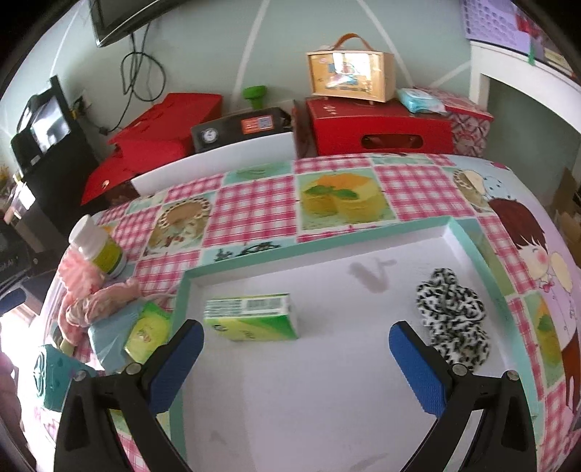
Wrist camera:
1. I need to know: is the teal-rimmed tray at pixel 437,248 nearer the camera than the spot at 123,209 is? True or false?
true
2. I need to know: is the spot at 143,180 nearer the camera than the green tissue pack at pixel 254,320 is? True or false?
false
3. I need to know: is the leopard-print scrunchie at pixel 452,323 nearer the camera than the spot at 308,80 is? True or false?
true
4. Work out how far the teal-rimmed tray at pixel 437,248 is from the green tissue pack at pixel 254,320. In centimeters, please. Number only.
20.1
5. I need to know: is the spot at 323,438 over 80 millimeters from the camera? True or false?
true
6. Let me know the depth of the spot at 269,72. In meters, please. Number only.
0.491
